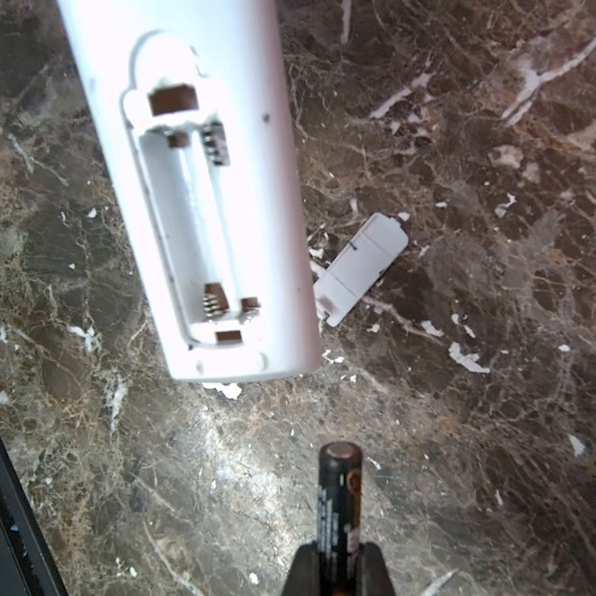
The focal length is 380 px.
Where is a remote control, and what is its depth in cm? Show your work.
Position in the image: (206, 176)
Opposite edges: (116, 197), (297, 168)
Size in pixels = √((297 − 116)² + (197 − 168)²) = 183 px
Real size ≈ 4.8 cm
Depth = focal length × real size ÷ size in pixels = 380 × 4.8 ÷ 183 = 10.0 cm
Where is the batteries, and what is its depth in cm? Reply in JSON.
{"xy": [339, 514], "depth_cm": 8.2}
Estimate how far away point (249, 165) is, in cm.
9.2
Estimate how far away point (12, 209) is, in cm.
28.0
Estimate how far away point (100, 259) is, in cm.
25.1
